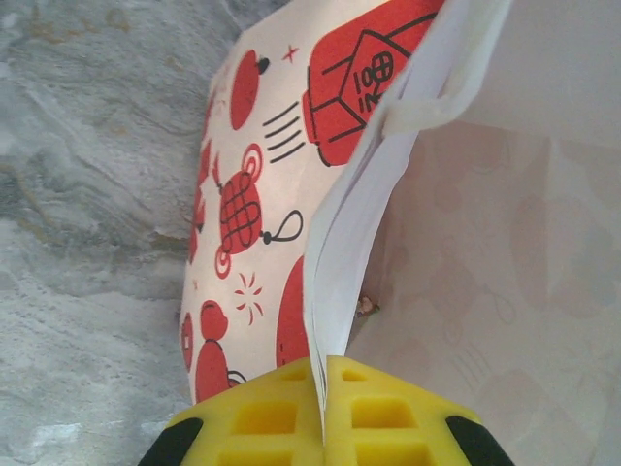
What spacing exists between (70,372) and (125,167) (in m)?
0.147

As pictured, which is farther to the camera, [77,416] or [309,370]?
[77,416]

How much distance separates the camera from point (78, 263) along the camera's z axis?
25.8 centimetres

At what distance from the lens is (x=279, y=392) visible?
0.234 feet

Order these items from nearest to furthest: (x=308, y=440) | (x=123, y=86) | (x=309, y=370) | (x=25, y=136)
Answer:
1. (x=308, y=440)
2. (x=309, y=370)
3. (x=25, y=136)
4. (x=123, y=86)

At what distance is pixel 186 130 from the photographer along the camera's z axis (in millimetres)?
281

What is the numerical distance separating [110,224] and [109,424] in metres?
0.144

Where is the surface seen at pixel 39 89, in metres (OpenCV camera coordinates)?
(-0.178, -0.093, 0.243)

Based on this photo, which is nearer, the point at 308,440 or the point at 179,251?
the point at 308,440

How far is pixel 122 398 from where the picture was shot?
27.4cm

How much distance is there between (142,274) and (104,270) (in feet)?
0.081

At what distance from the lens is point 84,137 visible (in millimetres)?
255

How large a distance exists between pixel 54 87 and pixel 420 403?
0.289 metres

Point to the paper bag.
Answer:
(252, 194)

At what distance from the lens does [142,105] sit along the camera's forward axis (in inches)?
10.54

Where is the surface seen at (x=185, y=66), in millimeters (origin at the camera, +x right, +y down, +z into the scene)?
(-95, -123, 278)

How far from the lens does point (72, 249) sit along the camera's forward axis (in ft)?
0.839

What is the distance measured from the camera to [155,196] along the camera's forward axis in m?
0.275
